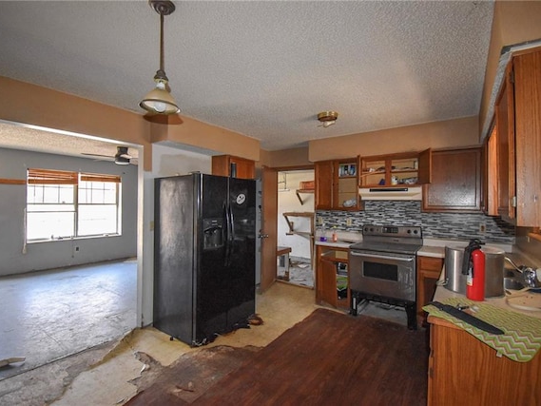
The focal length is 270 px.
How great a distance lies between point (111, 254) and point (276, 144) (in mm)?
5094

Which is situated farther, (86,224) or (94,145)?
(86,224)

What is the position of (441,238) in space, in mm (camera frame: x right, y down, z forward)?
(2158, 443, 3447)

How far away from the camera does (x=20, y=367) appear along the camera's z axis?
2335mm

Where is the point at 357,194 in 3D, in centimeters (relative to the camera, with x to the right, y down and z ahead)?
(120, -12, 373)

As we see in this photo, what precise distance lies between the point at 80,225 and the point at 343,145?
6.06 m

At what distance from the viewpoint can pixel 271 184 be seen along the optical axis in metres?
4.70

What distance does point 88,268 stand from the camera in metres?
5.87

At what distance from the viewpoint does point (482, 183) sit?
304 centimetres

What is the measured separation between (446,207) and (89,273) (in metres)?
6.34

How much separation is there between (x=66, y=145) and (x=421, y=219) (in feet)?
19.1

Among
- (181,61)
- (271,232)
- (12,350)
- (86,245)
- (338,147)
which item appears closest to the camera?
(181,61)

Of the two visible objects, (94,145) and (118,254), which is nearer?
(94,145)

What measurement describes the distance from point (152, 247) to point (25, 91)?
6.01ft

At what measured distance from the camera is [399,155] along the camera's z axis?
11.2 feet

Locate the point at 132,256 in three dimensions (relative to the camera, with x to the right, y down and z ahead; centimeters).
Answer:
(-356, 137, 698)

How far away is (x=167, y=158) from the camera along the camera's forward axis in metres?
3.37

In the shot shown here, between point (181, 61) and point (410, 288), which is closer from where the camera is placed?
point (181, 61)

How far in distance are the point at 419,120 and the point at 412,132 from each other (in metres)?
0.20

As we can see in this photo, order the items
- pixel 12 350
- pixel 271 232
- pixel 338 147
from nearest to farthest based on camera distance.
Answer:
1. pixel 12 350
2. pixel 338 147
3. pixel 271 232

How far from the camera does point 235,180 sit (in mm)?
3143

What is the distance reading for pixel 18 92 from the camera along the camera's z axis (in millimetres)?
2204

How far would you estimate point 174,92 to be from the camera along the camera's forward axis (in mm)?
2410
